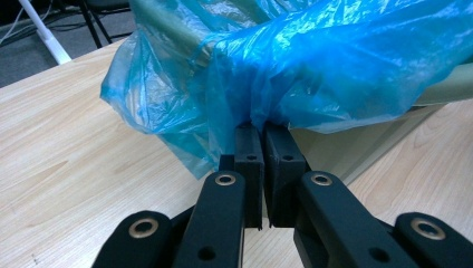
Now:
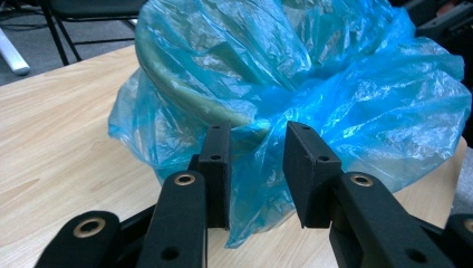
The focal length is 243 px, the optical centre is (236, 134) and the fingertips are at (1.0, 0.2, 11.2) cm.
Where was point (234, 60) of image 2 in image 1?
[252, 8]
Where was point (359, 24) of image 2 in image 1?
out of view
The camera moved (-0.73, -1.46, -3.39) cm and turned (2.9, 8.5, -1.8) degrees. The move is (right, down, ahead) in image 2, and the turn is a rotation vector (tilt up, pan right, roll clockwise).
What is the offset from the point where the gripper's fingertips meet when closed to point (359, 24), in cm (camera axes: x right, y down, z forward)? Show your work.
In image 1: out of view, so can't triangulate
Depth ≈ 19.9 cm
Right of the camera ≈ 10.2 cm
Down from the camera ≈ -9.1 cm
From the fingertips = (right, down, depth) - fingertips = (10.2, -9.1, 19.9) - (1.0, 0.2, 11.2) = (9.2, -9.3, 8.7) cm
If I closed now, would that point be between the fingertips? no
